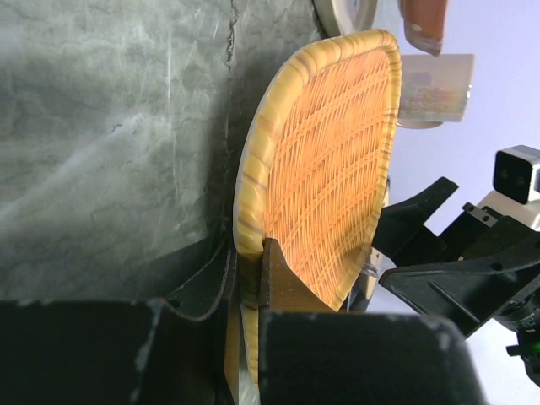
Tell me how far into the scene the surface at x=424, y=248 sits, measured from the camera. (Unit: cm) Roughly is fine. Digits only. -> 33
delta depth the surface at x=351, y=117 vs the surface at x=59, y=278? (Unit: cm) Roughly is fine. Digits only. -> 14
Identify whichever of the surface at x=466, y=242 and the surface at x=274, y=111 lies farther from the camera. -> surface at x=466, y=242
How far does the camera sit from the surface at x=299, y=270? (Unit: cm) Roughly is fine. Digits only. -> 21
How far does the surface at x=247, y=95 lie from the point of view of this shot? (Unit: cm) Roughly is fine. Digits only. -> 15
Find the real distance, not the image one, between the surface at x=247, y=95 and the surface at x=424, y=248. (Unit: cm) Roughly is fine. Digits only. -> 26
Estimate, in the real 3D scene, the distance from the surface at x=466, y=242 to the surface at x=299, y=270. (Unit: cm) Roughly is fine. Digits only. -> 19
